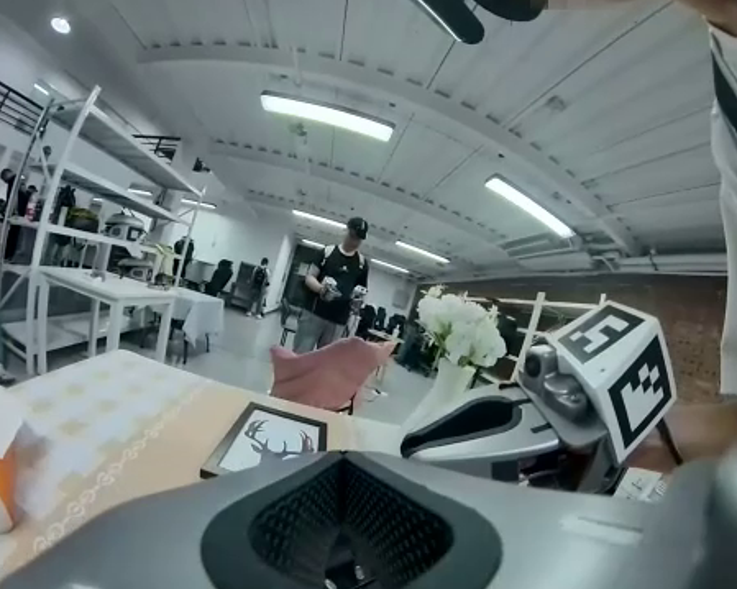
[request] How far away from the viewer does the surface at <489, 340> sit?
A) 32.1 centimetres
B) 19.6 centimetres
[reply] A)
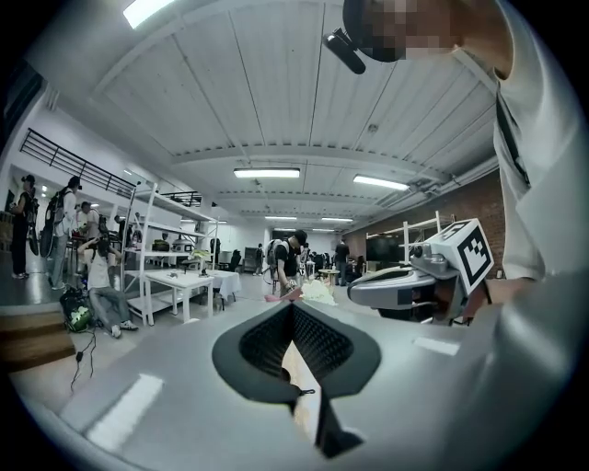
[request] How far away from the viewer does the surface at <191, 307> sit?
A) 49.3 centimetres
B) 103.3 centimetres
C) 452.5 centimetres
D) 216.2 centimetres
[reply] D)
